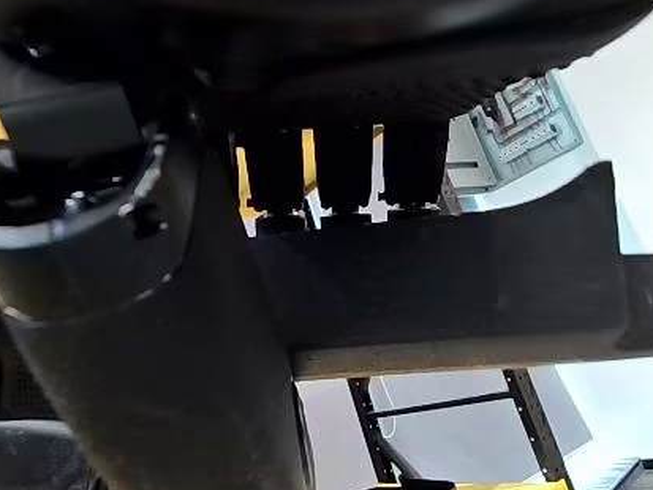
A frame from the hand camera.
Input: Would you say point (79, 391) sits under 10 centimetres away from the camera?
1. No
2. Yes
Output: 2.
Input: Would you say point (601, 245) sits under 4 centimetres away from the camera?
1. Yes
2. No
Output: 2.
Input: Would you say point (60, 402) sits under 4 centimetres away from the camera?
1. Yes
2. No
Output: 2.
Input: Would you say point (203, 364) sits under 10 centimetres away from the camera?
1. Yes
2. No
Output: 1.
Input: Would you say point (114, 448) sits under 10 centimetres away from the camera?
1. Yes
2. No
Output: 1.
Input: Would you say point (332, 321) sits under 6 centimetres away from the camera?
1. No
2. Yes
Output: 1.
